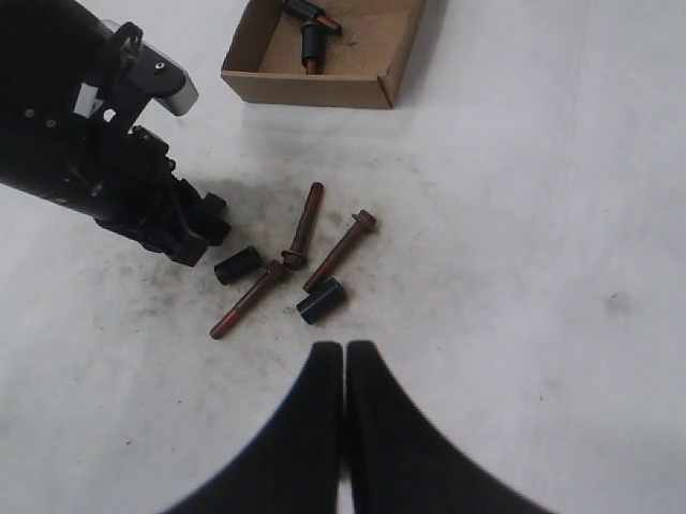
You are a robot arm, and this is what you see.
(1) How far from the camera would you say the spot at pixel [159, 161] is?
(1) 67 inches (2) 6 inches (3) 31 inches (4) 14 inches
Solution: 4
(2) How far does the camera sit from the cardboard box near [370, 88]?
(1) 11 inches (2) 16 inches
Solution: 2
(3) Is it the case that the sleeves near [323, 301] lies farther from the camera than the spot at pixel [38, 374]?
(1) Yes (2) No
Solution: 2
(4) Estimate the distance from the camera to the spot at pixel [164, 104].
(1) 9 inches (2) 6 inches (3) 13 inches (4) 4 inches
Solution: 3
